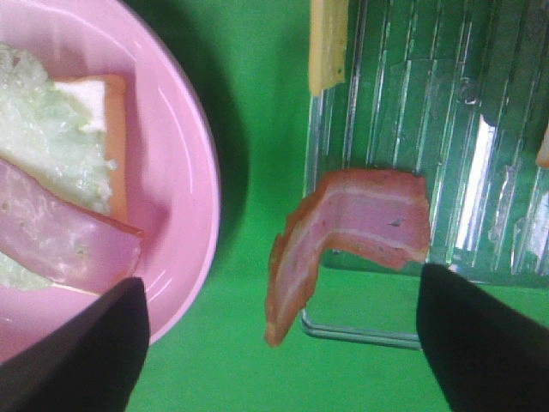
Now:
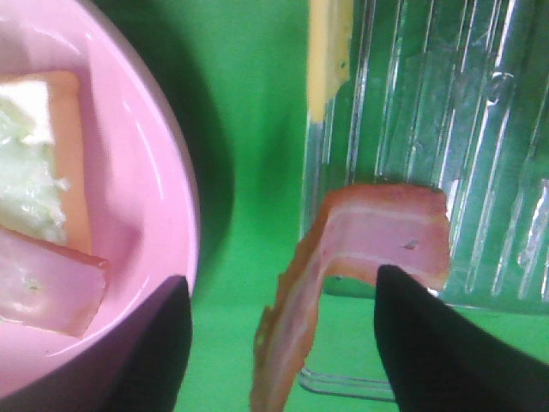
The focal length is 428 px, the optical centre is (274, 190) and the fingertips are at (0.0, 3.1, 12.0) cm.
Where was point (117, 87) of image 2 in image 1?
[156, 88]
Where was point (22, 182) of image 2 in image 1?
[78, 163]
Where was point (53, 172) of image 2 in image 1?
[104, 155]
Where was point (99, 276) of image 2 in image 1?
[136, 244]
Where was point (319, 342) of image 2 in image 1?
[319, 302]
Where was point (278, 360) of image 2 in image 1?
[285, 288]
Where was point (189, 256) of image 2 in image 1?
[212, 225]
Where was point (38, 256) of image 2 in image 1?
[86, 224]
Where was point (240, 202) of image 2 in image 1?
[253, 186]
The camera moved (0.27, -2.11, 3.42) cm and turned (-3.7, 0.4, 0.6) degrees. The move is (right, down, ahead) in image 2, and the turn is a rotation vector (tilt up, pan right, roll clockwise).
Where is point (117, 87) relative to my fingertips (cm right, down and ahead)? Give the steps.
In image 1: (156, 88)
Lens distortion: small
With the camera's turn undone = (156, 88) rotated by (3.7, -0.4, -0.6) degrees = (149, 59)
Parallax in x = 149 - 117 = 32 px
Pixels from centre = 149 - 274 = -125 px
Depth = (focal length * move right - pixels from centre * move ahead) / parallax = (428 * 0.27 - (-125) * 3.42) / 32 = (115.56 - (-427.5)) / 32 = 543.06 / 32 = 17.0 cm
Right of the camera = (x - centre x) * depth / focal length = (117 - 274) * 17.0 / 428 = -6.2 cm
Down from the camera = (y - centre y) * depth / focal length = (87 - 190) * 17.0 / 428 = -4.1 cm
Offset = (right, down, depth) - fingertips = (-6.2, -4.1, 17.0) - (0.0, 3.1, 12.0) = (-6.2, -7.2, 5.0) cm
If I closed now, would that point be between the fingertips? no
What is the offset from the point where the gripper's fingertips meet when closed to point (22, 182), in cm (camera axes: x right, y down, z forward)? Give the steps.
In image 1: (78, 163)
Lens distortion: small
With the camera's turn undone = (78, 163) rotated by (3.7, -0.4, -0.6) degrees = (73, 137)
Parallax in x = 73 - 22 = 51 px
Pixels from centre = 73 - 274 = -201 px
Depth = (focal length * move right - pixels from centre * move ahead) / parallax = (428 * 0.27 - (-201) * 3.42) / 51 = (115.56 - (-687.42)) / 51 = 802.98 / 51 = 15.7 cm
Right of the camera = (x - centre x) * depth / focal length = (22 - 274) * 15.7 / 428 = -9.2 cm
Down from the camera = (y - centre y) * depth / focal length = (182 - 190) * 15.7 / 428 = -0.3 cm
Offset = (right, down, depth) - fingertips = (-9.2, -0.3, 15.7) - (0.0, 3.1, 12.0) = (-9.2, -3.4, 3.7) cm
If I closed now, would that point be between the fingertips? no
